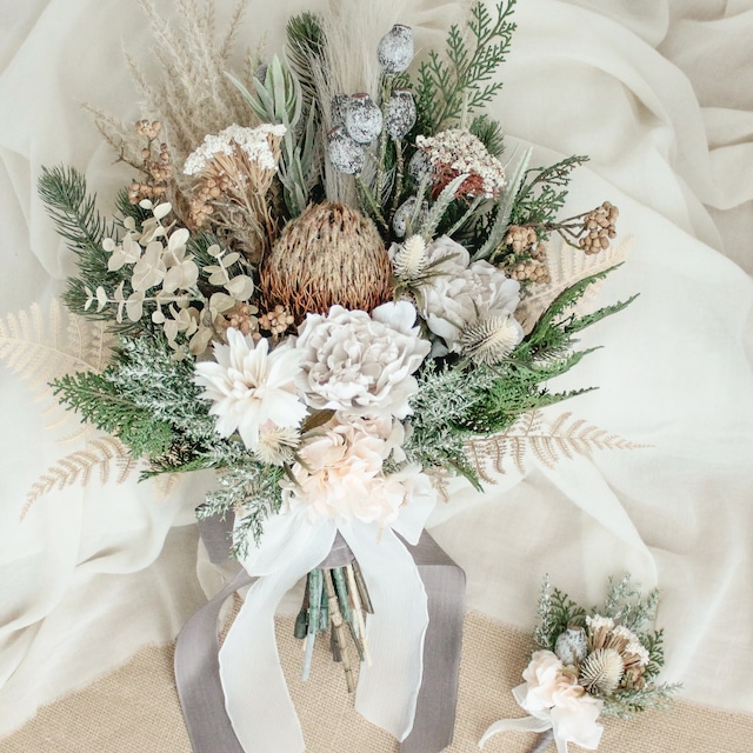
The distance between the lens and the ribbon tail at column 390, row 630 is 84.9 centimeters.
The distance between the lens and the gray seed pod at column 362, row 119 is 64.9 centimeters.
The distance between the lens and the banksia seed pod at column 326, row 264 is 63.6 centimeters.
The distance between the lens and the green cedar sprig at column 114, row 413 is 65.4 centimeters.
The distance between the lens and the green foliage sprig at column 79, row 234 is 71.8 centimeters.
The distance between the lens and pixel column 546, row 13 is 84.4 centimeters.
